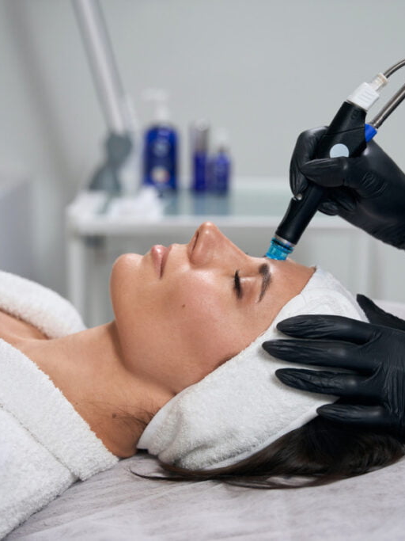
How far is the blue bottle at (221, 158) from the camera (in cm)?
228.9
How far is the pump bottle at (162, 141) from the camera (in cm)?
227.9
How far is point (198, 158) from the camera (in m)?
2.301
